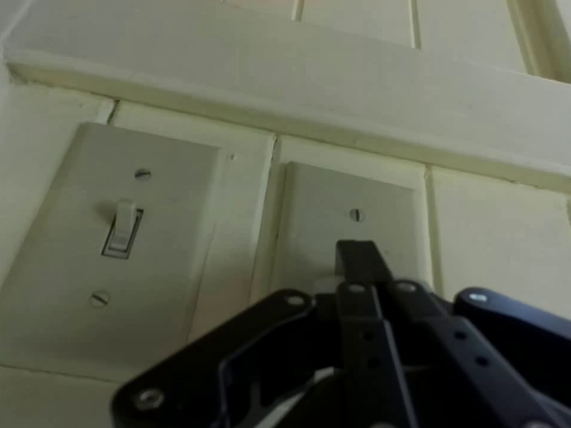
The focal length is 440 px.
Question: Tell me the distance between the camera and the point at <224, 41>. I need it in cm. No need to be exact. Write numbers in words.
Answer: twenty-four centimetres

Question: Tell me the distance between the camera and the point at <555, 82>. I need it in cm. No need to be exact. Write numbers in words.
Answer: twenty-seven centimetres

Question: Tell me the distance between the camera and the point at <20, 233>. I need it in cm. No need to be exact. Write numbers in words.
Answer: seventeen centimetres

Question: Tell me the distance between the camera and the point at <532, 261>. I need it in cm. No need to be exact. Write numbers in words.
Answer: twenty-two centimetres

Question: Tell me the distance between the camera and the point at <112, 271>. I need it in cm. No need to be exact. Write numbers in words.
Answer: seventeen centimetres

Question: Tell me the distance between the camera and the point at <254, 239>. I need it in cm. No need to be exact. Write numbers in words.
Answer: nineteen centimetres

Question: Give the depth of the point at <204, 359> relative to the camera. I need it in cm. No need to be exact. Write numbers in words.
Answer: ten centimetres

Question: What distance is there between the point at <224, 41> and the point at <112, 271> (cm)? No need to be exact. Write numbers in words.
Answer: fourteen centimetres

